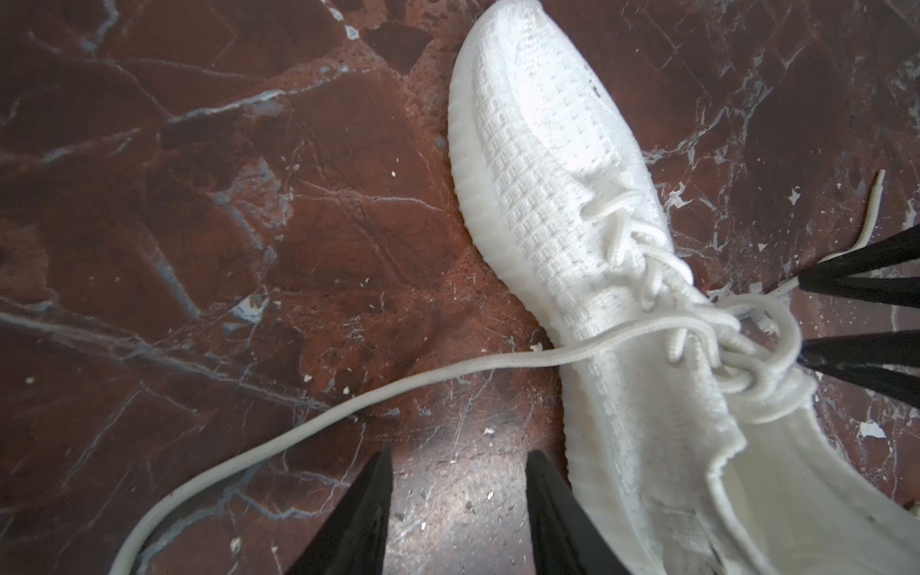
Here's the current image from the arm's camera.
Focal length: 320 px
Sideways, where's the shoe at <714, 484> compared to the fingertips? Right 7.1 cm
